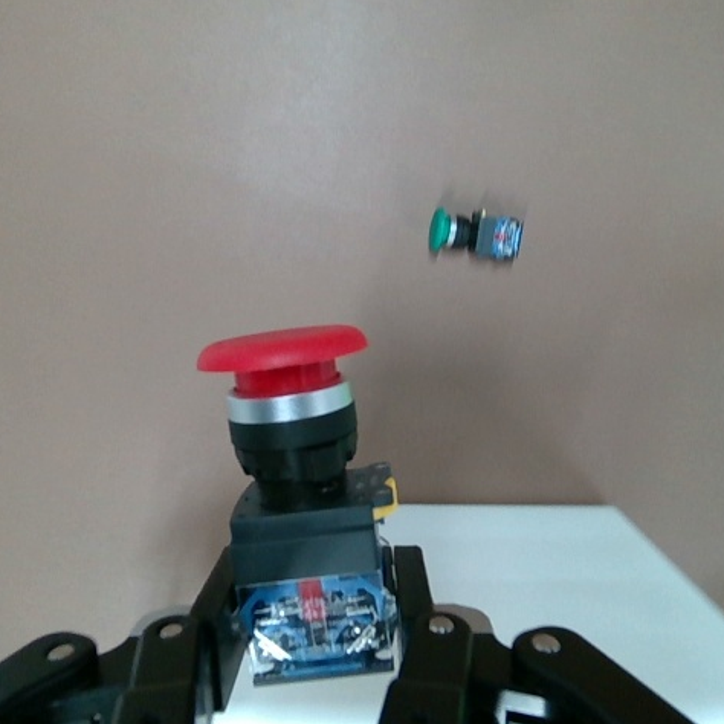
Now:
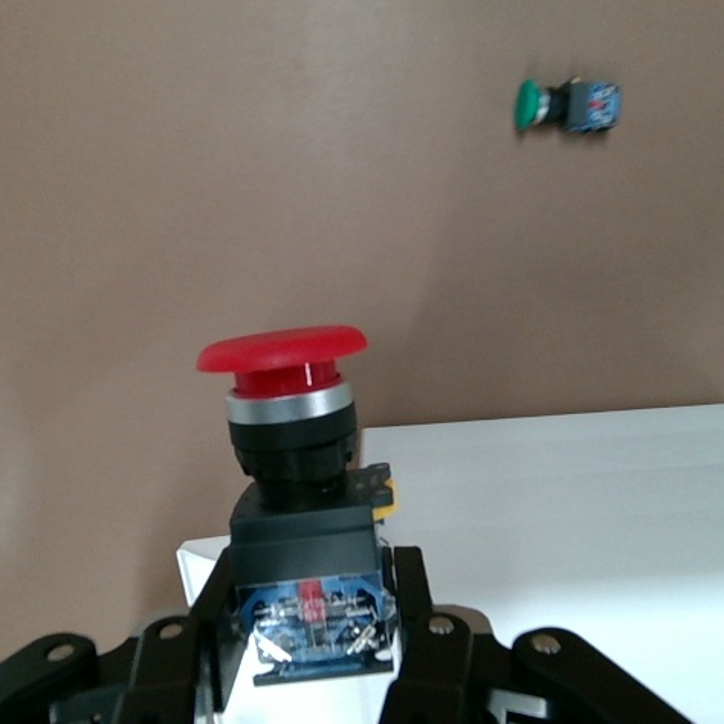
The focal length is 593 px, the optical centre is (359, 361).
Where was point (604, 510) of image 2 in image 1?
hidden
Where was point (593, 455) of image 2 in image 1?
[465, 560]
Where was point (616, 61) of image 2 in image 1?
[524, 196]
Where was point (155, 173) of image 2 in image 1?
[90, 254]
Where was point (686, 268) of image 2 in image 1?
[575, 383]
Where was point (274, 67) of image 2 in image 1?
[210, 169]
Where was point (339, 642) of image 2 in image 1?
moved
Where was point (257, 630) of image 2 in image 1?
moved
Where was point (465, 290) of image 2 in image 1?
[374, 387]
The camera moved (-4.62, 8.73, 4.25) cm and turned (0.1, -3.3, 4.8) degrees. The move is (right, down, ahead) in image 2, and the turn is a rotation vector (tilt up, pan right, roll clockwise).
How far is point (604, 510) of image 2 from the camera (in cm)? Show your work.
Match in image 1: hidden, so can't triangulate
Depth by eye: about 36.3 cm
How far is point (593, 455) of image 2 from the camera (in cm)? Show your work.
Match in image 1: (465, 560)
Lens distortion: small
With the camera's turn undone = (465, 560) rotated by (-0.1, 3.3, -4.8) degrees = (517, 553)
Shift in y = 553 - 455 = 98 px
Pixels from centre = 553 - 361 = 192 px
Depth = (focal length * move down - pixels from centre * move ahead) / shift = (593 * 8.73 - 192 * 4.25) / 98 = (5176.89 - 816) / 98 = 4360.89 / 98 = 44.5 cm
